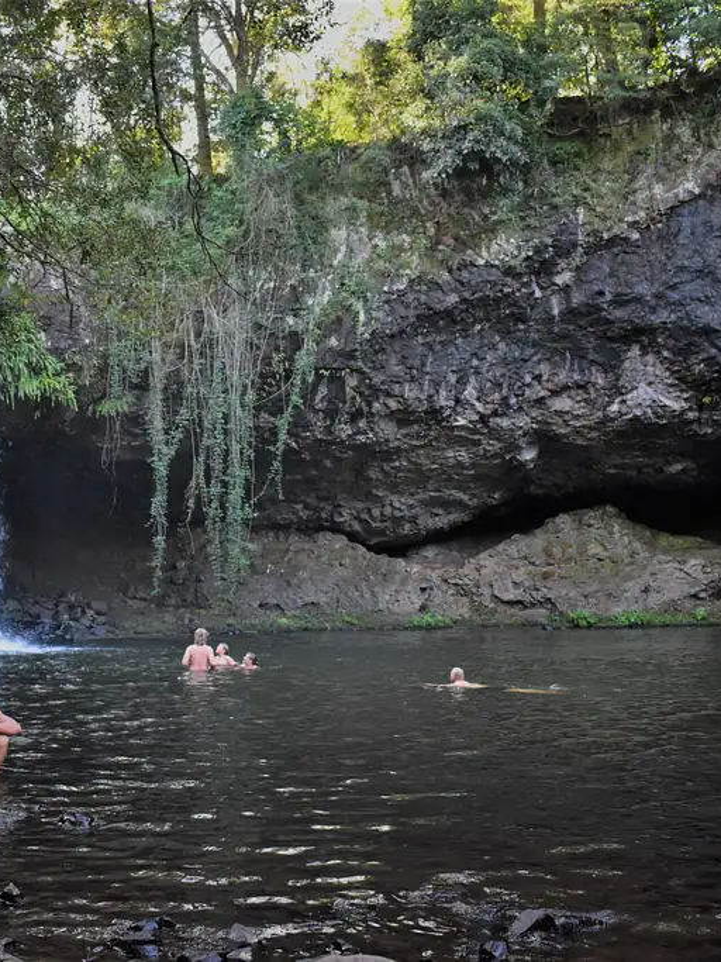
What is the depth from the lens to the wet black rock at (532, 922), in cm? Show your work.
Edges: (506, 933), (556, 923)
Actual size parallel to the image plane: about 21.0 cm
Size in the image = sqrt((556 - 506)^2 + (933 - 923)^2) = 51 px
Focal length: about 970 px
Distance from the camera = focal length * actual size / size in the image = 970 * 21.0 / 51 = 399.4 cm
